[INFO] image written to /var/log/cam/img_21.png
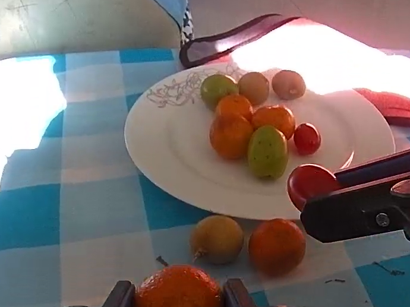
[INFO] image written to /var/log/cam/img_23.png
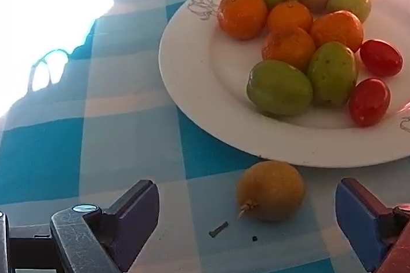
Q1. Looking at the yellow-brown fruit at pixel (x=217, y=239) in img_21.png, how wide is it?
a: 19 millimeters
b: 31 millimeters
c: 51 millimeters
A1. b

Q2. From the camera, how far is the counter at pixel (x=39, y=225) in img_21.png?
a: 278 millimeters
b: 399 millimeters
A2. a

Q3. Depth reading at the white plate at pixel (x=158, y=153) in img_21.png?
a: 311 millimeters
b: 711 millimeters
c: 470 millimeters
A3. a

